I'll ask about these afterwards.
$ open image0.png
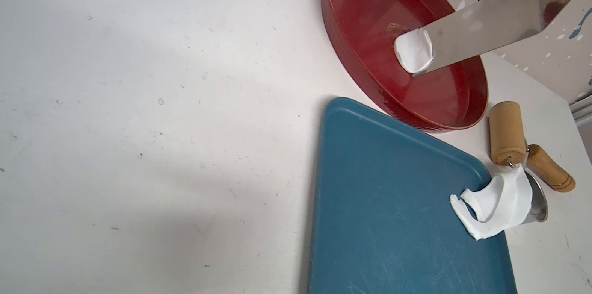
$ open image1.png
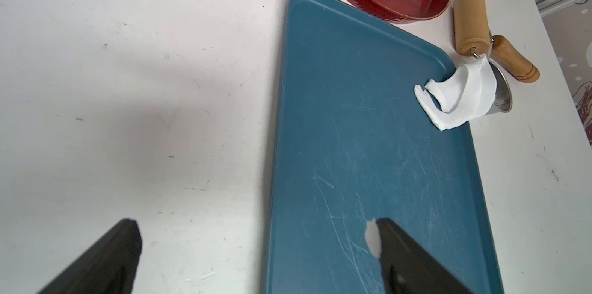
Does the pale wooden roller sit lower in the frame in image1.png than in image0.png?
no
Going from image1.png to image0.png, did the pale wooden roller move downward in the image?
yes
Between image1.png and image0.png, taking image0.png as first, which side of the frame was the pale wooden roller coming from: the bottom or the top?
the bottom
